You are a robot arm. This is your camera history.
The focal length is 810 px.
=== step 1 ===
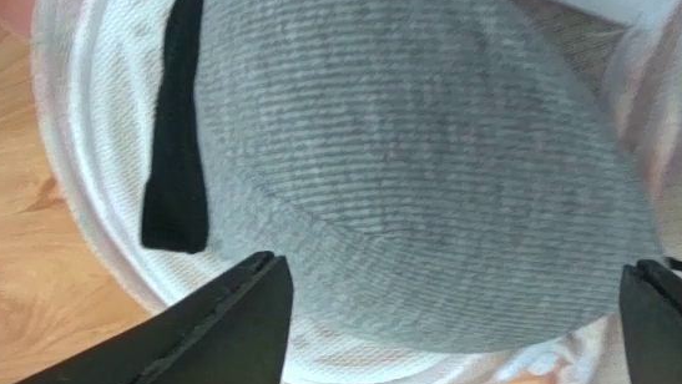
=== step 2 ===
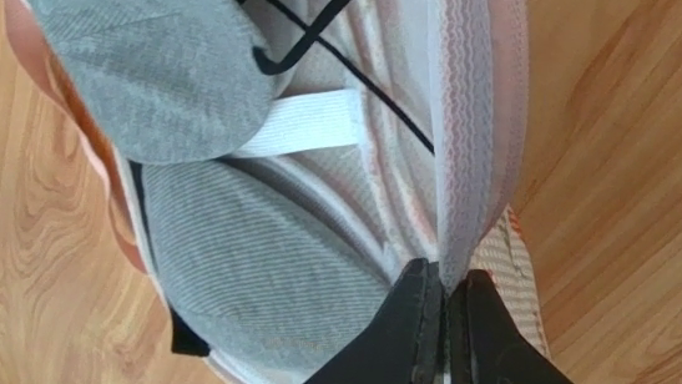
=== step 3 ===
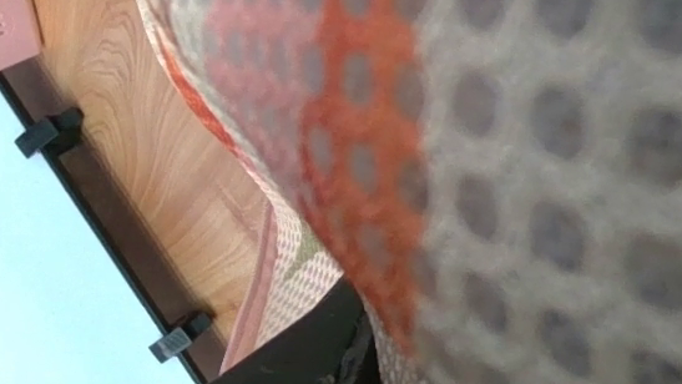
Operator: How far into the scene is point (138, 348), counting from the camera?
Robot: 0.524 m
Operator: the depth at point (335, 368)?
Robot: 0.092 m
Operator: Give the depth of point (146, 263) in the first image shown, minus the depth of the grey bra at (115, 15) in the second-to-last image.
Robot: -0.057 m
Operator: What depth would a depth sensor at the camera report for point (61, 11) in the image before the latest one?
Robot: 0.331 m
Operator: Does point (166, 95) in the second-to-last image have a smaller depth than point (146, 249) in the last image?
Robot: yes
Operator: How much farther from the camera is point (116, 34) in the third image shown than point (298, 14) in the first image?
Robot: 0.193 m
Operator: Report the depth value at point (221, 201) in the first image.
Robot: 0.208 m
